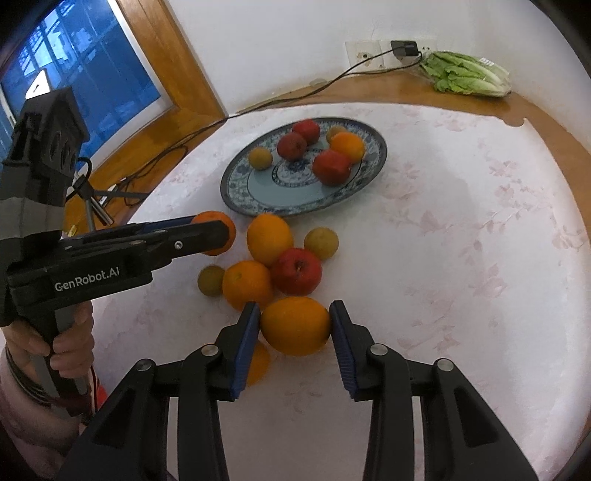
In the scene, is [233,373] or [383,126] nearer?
[233,373]

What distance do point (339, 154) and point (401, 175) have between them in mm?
63

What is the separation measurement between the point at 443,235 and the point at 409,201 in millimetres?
42

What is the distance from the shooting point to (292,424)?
104mm

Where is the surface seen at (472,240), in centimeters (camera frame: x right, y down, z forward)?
(13.1, -0.6, 13.1)

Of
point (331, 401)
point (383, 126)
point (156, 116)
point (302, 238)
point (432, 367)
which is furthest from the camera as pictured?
point (156, 116)

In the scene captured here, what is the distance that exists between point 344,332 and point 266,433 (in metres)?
0.09

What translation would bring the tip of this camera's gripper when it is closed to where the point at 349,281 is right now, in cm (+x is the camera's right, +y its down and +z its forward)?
(3.5, -1.5, 1.9)

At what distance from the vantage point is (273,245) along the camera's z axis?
0.15 m

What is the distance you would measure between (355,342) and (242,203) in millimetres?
169

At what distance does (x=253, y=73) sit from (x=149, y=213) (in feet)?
1.29

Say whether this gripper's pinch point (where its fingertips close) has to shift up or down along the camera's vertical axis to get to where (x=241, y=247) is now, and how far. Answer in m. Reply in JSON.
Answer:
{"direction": "up", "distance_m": 0.037}

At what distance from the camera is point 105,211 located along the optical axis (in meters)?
0.31

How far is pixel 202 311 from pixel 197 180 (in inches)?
8.31

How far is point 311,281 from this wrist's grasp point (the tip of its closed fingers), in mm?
19

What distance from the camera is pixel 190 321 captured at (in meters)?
0.17

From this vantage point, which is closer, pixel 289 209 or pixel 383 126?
pixel 289 209

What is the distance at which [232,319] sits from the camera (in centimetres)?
15.6

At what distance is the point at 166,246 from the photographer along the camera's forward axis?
0.361 feet

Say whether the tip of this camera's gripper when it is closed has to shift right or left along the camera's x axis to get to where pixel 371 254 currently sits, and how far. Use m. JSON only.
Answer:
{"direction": "right", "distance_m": 0.052}

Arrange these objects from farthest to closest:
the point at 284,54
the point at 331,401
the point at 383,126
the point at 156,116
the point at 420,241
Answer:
the point at 156,116, the point at 284,54, the point at 383,126, the point at 420,241, the point at 331,401

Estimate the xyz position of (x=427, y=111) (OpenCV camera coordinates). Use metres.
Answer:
(0.191, -0.198, 0.246)

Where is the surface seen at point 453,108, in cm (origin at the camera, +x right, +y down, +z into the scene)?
(25.1, -22.2, 24.6)

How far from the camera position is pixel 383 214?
0.560ft

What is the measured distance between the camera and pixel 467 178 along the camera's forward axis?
6.35 inches

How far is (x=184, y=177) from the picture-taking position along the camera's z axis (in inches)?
12.68

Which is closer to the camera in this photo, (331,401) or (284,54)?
(331,401)
